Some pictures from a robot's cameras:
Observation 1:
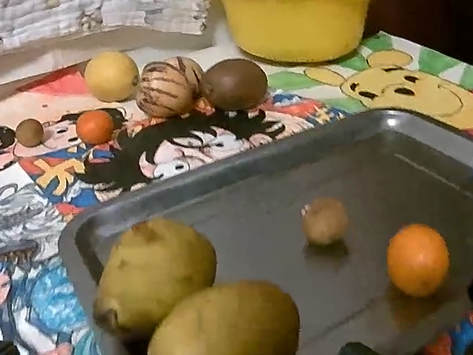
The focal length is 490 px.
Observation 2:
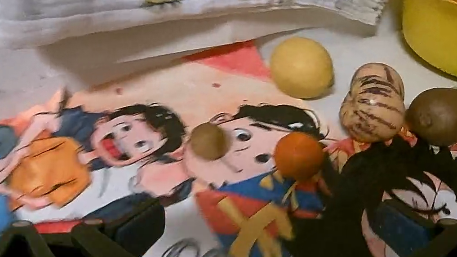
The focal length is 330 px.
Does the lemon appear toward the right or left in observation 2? right
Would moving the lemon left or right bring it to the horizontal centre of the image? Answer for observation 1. right
